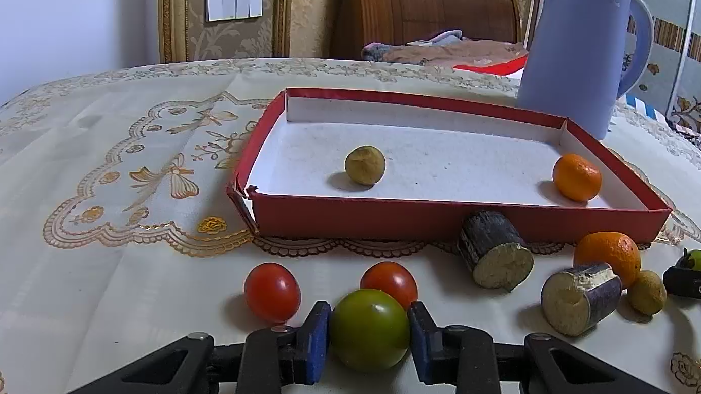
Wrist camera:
- Which of the small yellow fruit located at (365, 165) or the green fruit located at (367, 327) could the wrist camera touch with a longer straight move?
- The small yellow fruit
- To touch the small orange located at (576, 176), would the camera have to travel farther than the green fruit located at (367, 327) is from it?
- Yes
- Consider two statements: the green fruit located at (367, 327) is to the right of the small orange located at (576, 176), and the green fruit located at (367, 327) is to the left of the small orange located at (576, 176). Which statement holds, the second claim or the first claim?
- The second claim
- If the small yellow fruit located at (365, 165) were packed so it is in the same image column as the small orange located at (576, 176), would that mean pushing it left?
- No
- Suppose a haze effect is added that grows stronger toward the top of the picture; which of the green fruit located at (367, 327) or the small orange located at (576, 176) looks hazier?
- The small orange
- Does hugging the left side of the frame give less or more clearance from the red box located at (458, 157) than hugging the right side?
- More
